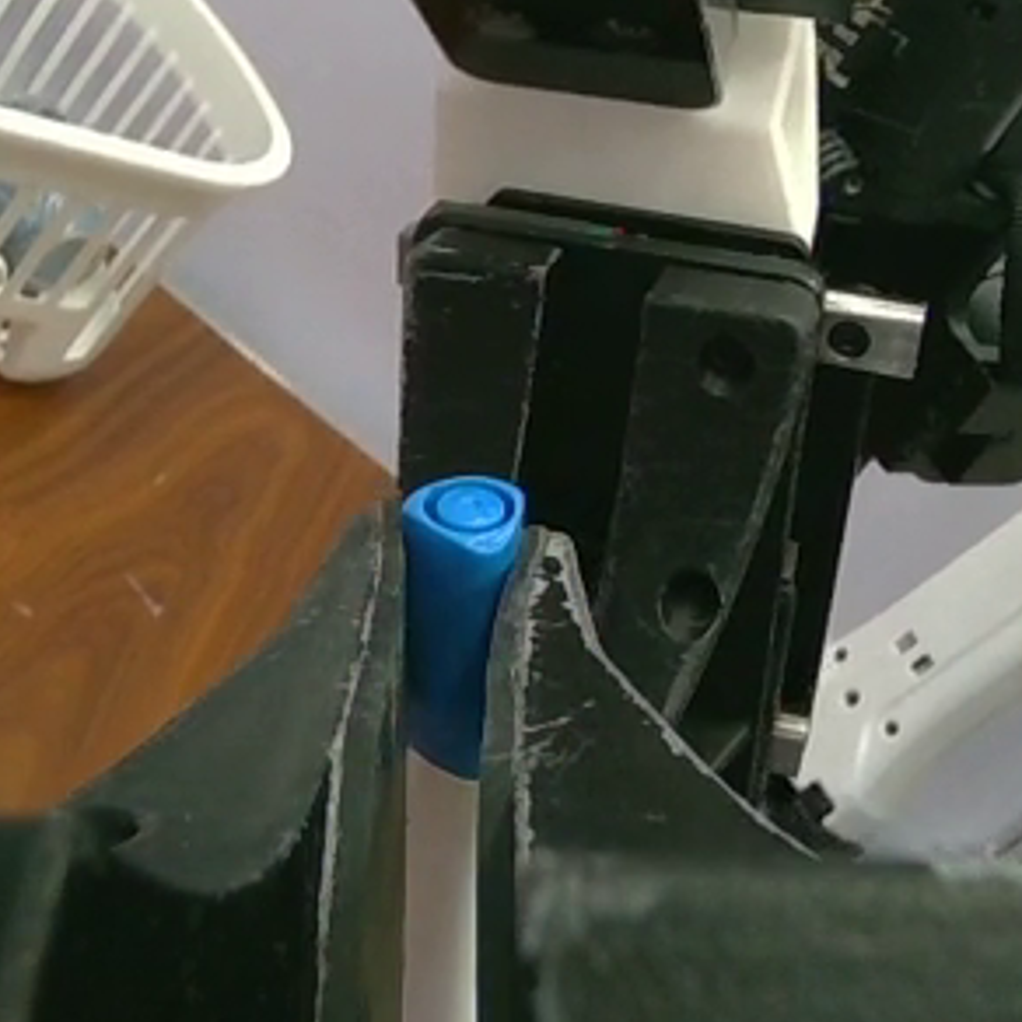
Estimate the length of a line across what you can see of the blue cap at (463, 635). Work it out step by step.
True span ≈ 2.8 cm
Edge pixels: (463, 477), (463, 775)
Apparent span = 775 − 477 = 298 px
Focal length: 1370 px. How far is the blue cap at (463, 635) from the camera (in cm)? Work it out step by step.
Distance from the camera = focal length × true span ÷ apparent span = 1370 × 2.8 ÷ 298 = 12.9 cm
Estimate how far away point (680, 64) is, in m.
0.183
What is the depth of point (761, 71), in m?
0.193
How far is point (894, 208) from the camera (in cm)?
25.8
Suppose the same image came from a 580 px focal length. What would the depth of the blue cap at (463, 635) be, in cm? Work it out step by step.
Distance from the camera = focal length × true span ÷ apparent span = 580 × 2.8 ÷ 298 = 5.4 cm
